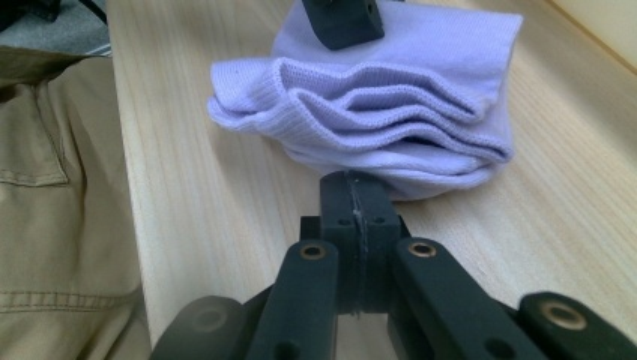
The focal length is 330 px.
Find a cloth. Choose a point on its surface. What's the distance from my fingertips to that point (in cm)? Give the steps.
Where the fingertips would meet: at (343, 198), depth ≈ 11.2 cm
Cloth: at (385, 108), depth ≈ 8.6 cm
Forward = object depth - fingertip depth = 8.6 - 11.2 = -2.6 cm
Right of the fingertips ≈ 0.9 cm
Down from the fingertips ≈ -2.5 cm
Distance = √(forward² + right² + down²) = √((-2.6)² + 0.9² + (-2.5)²) = 3.7 cm
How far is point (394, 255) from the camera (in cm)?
6.9
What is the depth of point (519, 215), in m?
0.107
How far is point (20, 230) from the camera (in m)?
0.177
